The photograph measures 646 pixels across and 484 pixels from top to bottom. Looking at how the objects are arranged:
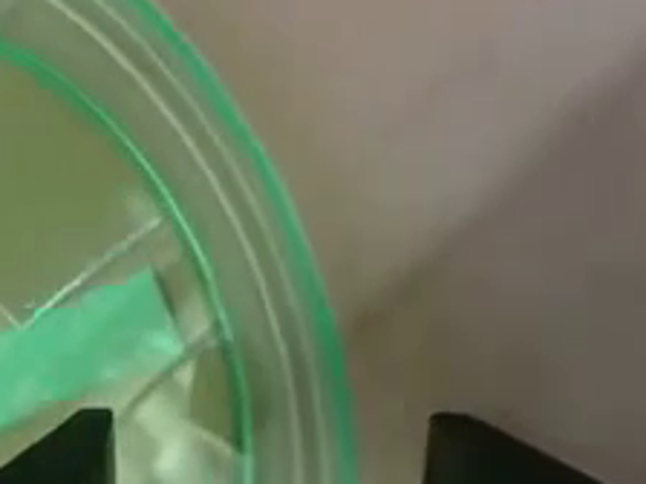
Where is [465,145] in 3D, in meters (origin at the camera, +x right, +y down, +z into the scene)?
(0.017, -0.012, 0.122)

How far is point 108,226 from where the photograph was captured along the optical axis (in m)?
0.130

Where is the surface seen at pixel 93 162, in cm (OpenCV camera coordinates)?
(-3.3, -1.1, 13.0)

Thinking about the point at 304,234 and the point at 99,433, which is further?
the point at 304,234

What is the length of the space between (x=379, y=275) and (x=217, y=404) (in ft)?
0.093

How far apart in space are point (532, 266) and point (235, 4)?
2.06 inches

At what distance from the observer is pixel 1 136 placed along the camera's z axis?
0.135m

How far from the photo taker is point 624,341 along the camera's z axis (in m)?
0.119

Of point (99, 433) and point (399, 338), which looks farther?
point (399, 338)

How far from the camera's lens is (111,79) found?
0.129 metres

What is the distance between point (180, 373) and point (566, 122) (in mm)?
59

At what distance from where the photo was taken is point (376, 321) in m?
0.126

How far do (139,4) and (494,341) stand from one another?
0.066m

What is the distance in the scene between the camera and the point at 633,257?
0.117 meters

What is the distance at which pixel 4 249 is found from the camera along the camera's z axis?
135mm

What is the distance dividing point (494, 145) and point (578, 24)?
0.055ft

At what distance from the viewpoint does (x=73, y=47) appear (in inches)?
5.14

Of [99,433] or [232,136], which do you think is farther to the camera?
[232,136]

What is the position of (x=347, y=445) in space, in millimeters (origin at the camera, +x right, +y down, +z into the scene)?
(3, 28, 129)

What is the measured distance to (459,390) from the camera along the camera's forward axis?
0.124m
